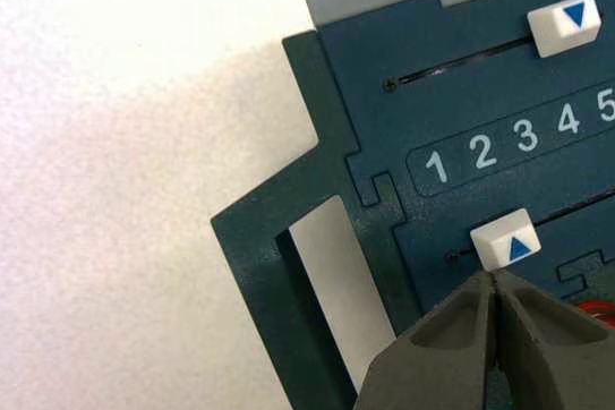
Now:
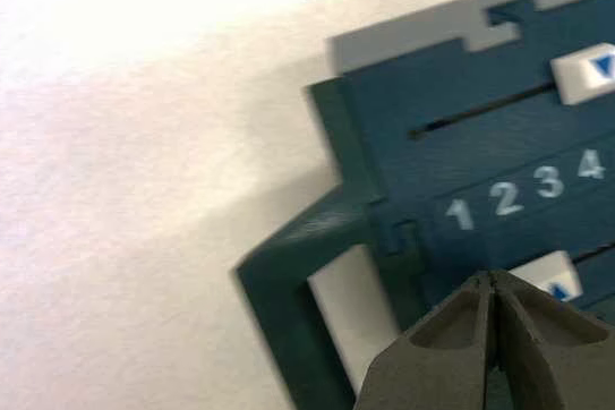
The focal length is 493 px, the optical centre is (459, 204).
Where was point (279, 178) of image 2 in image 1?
[269, 153]
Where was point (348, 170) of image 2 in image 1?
[324, 123]
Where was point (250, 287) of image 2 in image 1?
[228, 236]
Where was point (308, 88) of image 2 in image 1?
[283, 42]
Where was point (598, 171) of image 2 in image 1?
[577, 125]
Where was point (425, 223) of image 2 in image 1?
[402, 175]
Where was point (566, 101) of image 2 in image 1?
[542, 53]
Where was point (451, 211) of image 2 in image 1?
[429, 163]
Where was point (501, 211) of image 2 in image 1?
[479, 164]
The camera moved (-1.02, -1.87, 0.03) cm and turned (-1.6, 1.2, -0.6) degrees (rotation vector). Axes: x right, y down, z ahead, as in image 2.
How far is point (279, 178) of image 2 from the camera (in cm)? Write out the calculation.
In image 1: (269, 153)
Lens distortion: small
Without the rotation = (269, 153) rotated by (1.6, -1.2, 0.6) degrees = (257, 136)
Disparity in y = 136 − 178 = -42 px
Pixels from centre = 136 − 204 = -68 px
Depth = (focal length × move down − pixels from centre × move ahead) / disparity = (493 × (-1.87) − (-68) × 0.03) / (-42) = (-921.91 − (-2.04)) / (-42) = -919.87 / (-42) = 21.9 cm
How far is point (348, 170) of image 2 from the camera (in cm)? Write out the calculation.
In image 1: (324, 123)
Lens distortion: small
Without the rotation = (324, 123) rotated by (1.6, -1.2, 0.6) degrees = (313, 107)
Disparity in y = 107 − 170 = -63 px
Pixels from centre = 107 − 204 = -97 px
Depth = (focal length × move down − pixels from centre × move ahead) / disparity = (493 × (-1.87) − (-97) × 0.03) / (-63) = (-921.91 − (-2.91)) / (-63) = -919 / (-63) = 14.6 cm
